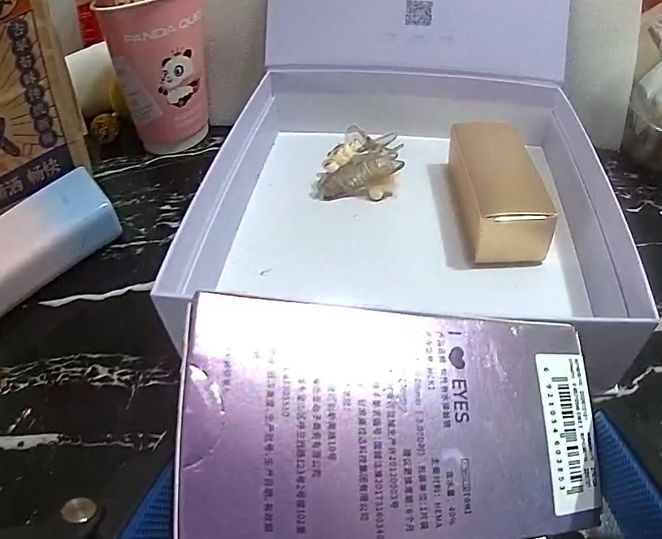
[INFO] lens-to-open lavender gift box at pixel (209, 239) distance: 0.26 m
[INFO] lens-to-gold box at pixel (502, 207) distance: 0.26 m
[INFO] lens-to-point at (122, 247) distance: 0.31 m
